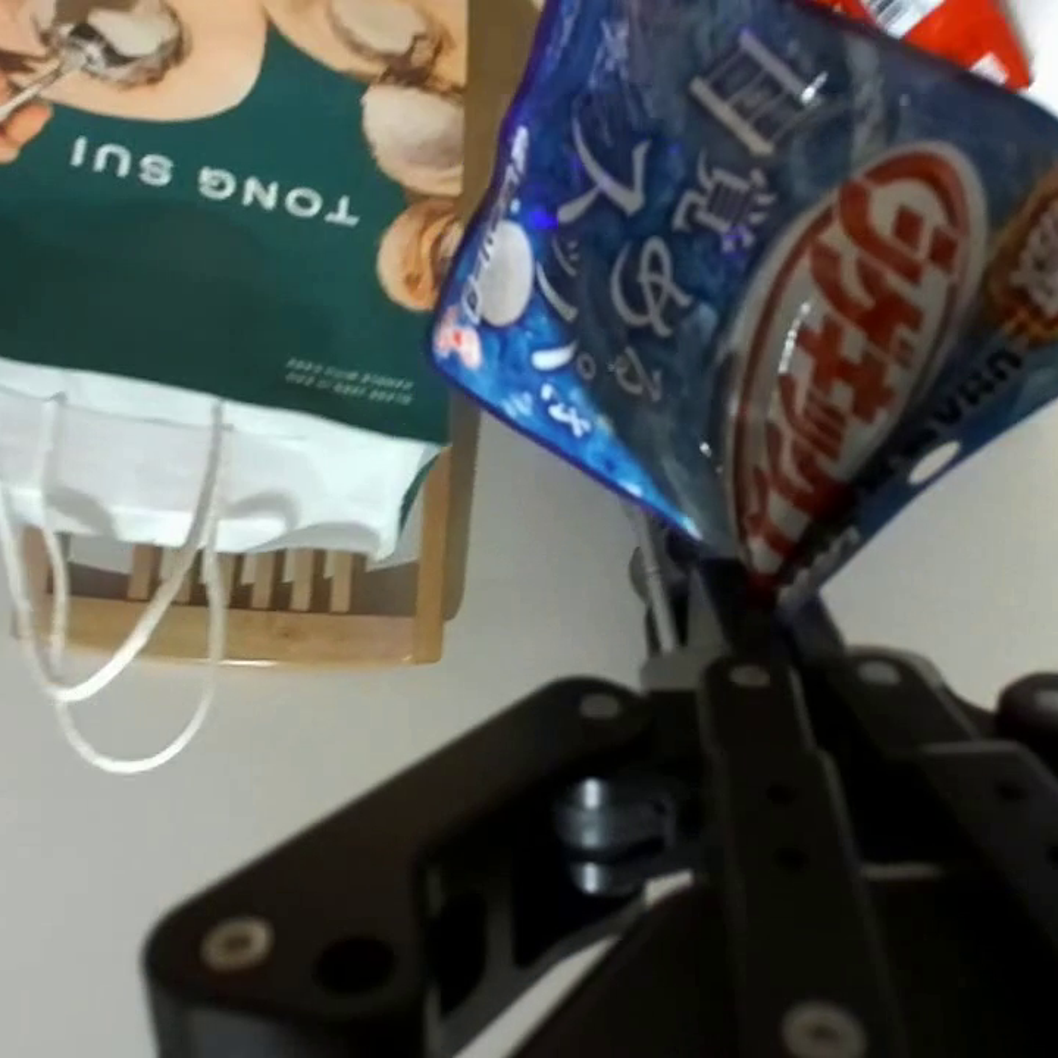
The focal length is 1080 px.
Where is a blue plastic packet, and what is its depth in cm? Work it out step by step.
Location: (810, 259)
Endpoints: (645, 505), (937, 61)
Apparent size = √((937 − 645)² + (505 − 61)²) = 531 px
Physical size ≈ 6.5 cm
Depth = focal length × physical size ÷ apparent size = 1080 × 6.5 ÷ 531 = 13.2 cm
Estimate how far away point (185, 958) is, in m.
0.083
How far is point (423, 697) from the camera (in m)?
1.425
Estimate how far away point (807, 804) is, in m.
0.096
